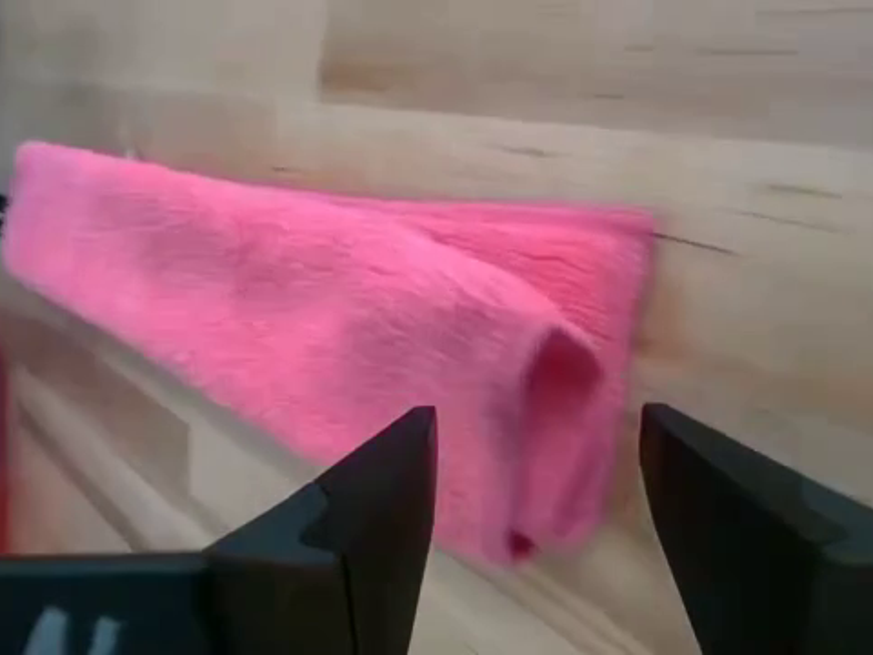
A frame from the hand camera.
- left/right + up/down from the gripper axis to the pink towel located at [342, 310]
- 5.0 centimetres to the left; 0.4 centimetres up.
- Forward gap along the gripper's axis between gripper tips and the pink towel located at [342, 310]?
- Approx. 5.7 centimetres.
